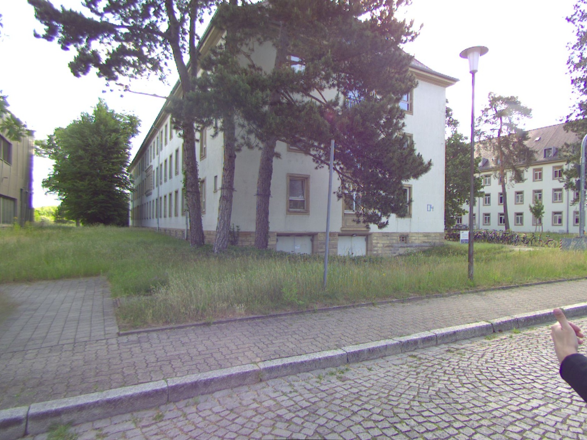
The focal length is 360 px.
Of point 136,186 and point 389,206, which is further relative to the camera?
point 136,186

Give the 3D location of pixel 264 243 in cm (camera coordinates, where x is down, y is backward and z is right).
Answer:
(99, -1608, -128)

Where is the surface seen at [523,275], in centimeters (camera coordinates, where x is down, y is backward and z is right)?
(140, -919, 598)

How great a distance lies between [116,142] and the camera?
4626 cm

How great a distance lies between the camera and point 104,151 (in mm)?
48439

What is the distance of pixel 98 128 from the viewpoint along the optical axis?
146 ft

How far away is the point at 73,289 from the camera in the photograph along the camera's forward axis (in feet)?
25.2

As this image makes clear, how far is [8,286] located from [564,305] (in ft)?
37.6

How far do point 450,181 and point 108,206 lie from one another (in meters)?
40.0

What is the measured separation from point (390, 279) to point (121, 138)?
4699cm

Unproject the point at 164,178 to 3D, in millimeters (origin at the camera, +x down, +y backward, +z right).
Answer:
(-3946, -36027, -12645)

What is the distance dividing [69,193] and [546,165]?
68382mm

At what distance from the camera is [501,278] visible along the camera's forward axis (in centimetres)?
869

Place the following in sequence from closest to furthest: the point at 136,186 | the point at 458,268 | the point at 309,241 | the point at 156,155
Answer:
the point at 458,268
the point at 309,241
the point at 156,155
the point at 136,186

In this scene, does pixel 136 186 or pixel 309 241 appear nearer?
pixel 309 241

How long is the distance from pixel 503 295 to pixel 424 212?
19.4m

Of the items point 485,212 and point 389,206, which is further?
point 485,212

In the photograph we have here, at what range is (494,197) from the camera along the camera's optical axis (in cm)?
6439

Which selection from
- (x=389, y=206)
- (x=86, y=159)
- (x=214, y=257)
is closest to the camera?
(x=214, y=257)

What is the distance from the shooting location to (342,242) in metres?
23.1

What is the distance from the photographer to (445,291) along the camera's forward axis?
750cm

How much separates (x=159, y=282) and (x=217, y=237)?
6584 millimetres

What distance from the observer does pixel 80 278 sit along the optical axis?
29.6ft
